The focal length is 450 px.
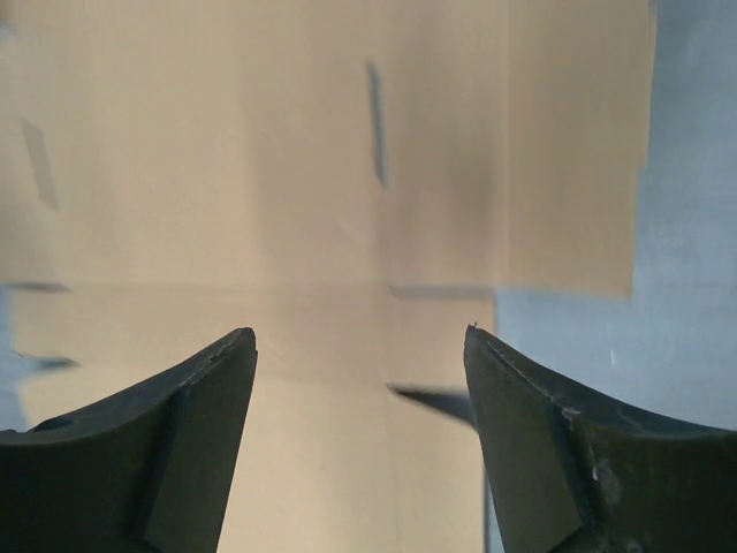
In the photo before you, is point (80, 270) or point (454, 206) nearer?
point (454, 206)

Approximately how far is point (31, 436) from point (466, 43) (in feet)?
0.76

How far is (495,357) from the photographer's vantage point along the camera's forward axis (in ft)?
0.38

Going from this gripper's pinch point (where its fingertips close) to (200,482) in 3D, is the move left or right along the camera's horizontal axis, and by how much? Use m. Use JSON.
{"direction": "left", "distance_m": 0.035}

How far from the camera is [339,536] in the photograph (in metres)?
0.32

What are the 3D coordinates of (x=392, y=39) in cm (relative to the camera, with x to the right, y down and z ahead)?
(1.5, -12.5, 23.2)

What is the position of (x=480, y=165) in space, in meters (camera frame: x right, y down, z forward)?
(0.061, -0.060, 0.233)

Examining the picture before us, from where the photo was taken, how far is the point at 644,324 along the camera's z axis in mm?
226

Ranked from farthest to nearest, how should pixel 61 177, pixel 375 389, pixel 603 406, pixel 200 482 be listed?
1. pixel 61 177
2. pixel 375 389
3. pixel 200 482
4. pixel 603 406

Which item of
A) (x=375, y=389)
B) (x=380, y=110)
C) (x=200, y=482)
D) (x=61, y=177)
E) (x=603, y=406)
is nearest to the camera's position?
(x=603, y=406)

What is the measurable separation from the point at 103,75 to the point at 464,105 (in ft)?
0.77

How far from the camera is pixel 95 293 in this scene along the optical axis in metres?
0.34

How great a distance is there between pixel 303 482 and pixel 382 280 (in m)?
0.16

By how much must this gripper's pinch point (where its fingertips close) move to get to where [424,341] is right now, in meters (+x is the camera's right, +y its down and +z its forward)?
(0.039, 0.017, 0.117)

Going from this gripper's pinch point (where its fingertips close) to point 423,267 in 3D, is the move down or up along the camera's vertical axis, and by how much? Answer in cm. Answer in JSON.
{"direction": "up", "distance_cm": 2.6}

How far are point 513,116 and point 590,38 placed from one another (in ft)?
0.15

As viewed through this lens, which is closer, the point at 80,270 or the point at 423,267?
the point at 423,267

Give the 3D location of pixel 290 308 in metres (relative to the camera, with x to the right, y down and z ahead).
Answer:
(-0.046, 0.017, 0.289)

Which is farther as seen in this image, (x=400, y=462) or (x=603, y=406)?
(x=400, y=462)

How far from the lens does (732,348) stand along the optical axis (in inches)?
8.51

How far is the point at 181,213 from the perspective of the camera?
298 millimetres

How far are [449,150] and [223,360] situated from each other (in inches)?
6.63

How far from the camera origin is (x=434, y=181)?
0.24 m

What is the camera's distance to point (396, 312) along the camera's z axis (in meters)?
0.27

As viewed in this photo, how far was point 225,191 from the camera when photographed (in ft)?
0.93

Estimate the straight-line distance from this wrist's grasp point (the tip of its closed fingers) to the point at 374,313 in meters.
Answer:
0.12

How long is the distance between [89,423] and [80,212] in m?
0.31
